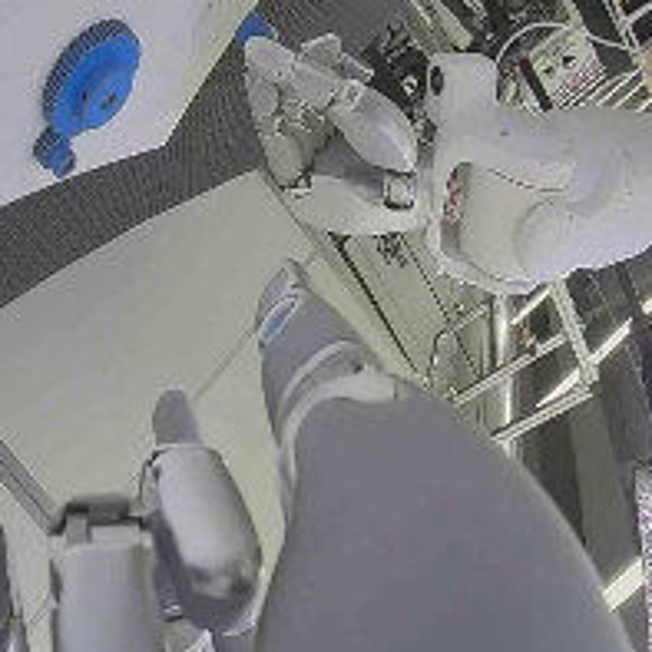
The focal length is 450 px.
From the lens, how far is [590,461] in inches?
108.17

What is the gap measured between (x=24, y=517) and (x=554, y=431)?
3.27 meters

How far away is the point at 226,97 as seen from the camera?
469mm

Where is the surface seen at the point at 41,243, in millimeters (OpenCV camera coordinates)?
(-259, -75, 372)

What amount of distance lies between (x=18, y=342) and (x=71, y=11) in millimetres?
670

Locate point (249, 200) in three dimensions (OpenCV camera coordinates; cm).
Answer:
(-20.9, -28.9, 126.5)

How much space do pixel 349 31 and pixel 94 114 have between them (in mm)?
443

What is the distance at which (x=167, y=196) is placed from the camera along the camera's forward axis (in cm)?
57.7

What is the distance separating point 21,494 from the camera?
61.9 centimetres

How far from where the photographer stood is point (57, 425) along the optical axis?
2.328ft

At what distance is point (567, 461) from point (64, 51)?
3.31 metres

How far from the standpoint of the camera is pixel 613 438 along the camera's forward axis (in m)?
2.73

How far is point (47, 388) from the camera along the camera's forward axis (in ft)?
2.35

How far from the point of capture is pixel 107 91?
0.24 meters

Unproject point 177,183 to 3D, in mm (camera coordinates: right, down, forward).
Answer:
(-188, -154, 566)

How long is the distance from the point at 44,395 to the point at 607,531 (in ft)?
9.73

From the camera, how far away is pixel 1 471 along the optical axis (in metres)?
0.60
